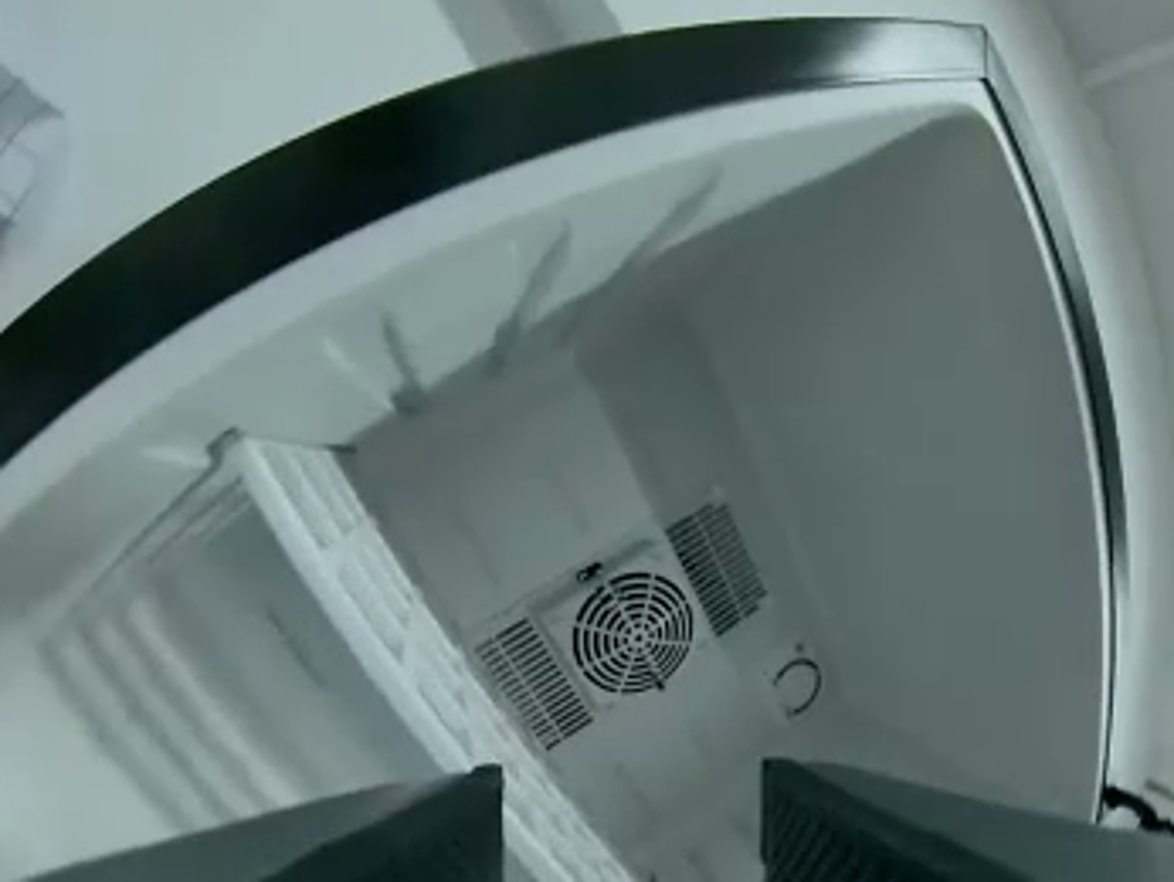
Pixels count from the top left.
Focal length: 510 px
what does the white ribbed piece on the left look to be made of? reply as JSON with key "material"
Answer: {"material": "plastic"}
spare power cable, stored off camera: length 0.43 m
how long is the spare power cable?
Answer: 0.43 m
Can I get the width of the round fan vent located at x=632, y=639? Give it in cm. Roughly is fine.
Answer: 8
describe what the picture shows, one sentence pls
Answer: A tilted wrist-camera view into a pale, mostly empty enclosure like a small fridge, with a round fan grille and slotted vents on the back, a white ribbed piece on the left, and two dark gripper fingers at the bottom.
